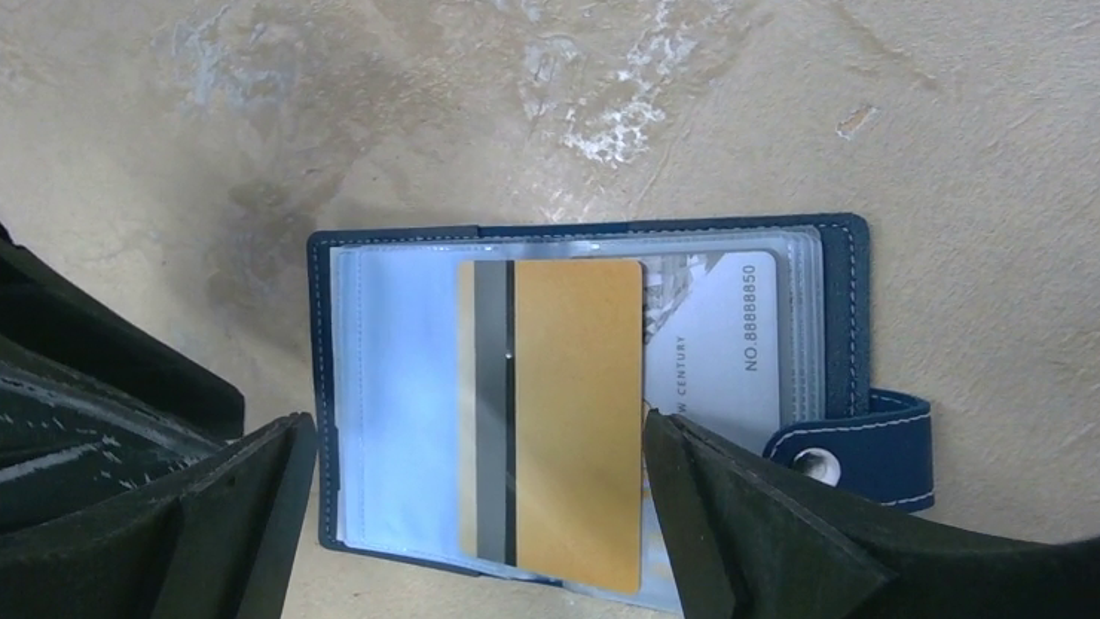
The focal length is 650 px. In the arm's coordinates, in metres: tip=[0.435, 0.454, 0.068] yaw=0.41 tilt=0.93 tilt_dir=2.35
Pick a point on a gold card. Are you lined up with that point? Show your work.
Gold card: at (549, 313)
Spot straight below the gripper: (530, 384)
Offset right in the image ≈ 0.006 m
Offset up in the image ≈ 0.020 m
Image right, in the arm's axes = (cos(yaw), sin(yaw)) = (cos(0.41), sin(0.41)) = (0.917, 0.399)
Image up, in the arm's axes = (-sin(yaw), cos(yaw)) = (-0.399, 0.917)
Move = offset right · image right + offset up · image up = 0.006 · (0.917, 0.399) + 0.020 · (-0.399, 0.917) = (-0.002, 0.021) m
Goal = tip + move = (0.435, 0.454) + (-0.002, 0.021) = (0.433, 0.475) m
Length of the move = √((-0.002)² + 0.021²) = 0.021 m
Lined up (within 0.02 m)? 0.021 ≥ 0.02, so no
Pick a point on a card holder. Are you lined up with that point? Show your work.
Card holder: at (409, 537)
Spot straight below the gripper: (530, 384)
Offset right in the image ≈ -0.039 m
Offset up in the image ≈ -0.047 m
Image right, in the arm's axes = (cos(yaw), sin(yaw)) = (cos(0.41), sin(0.41)) = (0.917, 0.399)
Image up, in the arm's axes = (-sin(yaw), cos(yaw)) = (-0.399, 0.917)
Move = offset right · image right + offset up · image up = -0.039 · (0.917, 0.399) + (-0.047) · (-0.399, 0.917) = (-0.017, -0.059) m
Goal = tip + move = (0.435, 0.454) + (-0.017, -0.059) = (0.418, 0.395) m
Length of the move = √((-0.017)² + (-0.059)²) = 0.061 m
Lined up (within 0.02 m)? 0.061 ≥ 0.02, so no
